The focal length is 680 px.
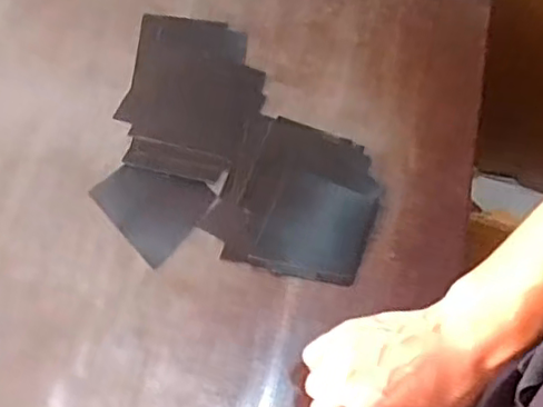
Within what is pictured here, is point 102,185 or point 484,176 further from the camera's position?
point 484,176

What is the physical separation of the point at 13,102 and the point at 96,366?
28.0 cm

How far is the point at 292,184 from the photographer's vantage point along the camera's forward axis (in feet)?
2.10

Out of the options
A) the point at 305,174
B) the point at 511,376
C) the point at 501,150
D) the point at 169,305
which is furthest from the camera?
the point at 501,150

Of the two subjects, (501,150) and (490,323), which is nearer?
(490,323)

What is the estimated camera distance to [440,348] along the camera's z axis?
1.491 ft

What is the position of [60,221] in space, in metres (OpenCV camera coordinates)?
(-0.192, 0.017, 0.607)

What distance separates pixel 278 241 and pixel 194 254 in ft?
0.25

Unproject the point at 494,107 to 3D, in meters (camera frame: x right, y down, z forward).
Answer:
(0.425, -0.183, 1.334)

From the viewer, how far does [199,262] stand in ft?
1.96

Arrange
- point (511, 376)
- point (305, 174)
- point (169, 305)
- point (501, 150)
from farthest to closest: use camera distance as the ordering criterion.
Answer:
1. point (501, 150)
2. point (305, 174)
3. point (169, 305)
4. point (511, 376)

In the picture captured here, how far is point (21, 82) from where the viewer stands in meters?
0.67

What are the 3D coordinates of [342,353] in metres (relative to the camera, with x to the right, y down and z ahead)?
(0.051, 0.108, 0.489)

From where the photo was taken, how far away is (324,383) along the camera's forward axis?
495mm

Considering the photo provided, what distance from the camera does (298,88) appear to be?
68.2cm

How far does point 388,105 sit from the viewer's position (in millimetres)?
683

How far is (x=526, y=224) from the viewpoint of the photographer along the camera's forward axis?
1.479ft

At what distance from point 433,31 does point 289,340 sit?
362mm

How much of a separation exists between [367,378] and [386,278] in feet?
0.49

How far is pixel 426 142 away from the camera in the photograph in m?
0.67

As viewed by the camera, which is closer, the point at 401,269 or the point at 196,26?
the point at 401,269

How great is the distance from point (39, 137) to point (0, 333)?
196mm

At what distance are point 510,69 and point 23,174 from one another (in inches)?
35.48
